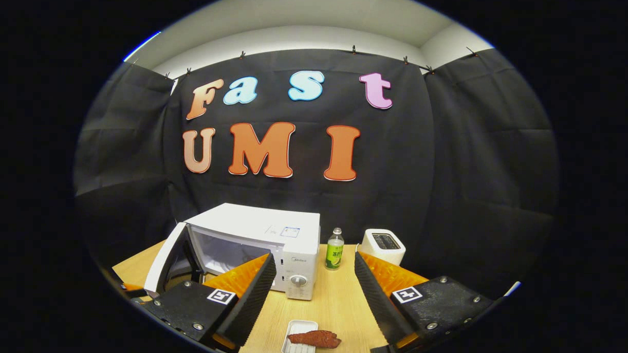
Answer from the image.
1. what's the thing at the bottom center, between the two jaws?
It's a reddish-brown, lumpy elongated item, possibly a piece of food, lying partly on a small white tray.
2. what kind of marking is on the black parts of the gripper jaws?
Each one has a small square black-and-white fiducial-style tag.
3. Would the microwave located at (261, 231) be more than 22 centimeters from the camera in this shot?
yes
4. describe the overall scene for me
A fisheye view shows a light wood table with a few household items on it, set in front of a black cloth backdrop. Colorful cut-out letters hang on the cloth, and two gripper jaws reach in from the lower part of the frame.
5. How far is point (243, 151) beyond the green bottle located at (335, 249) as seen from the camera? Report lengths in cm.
27.1 centimeters
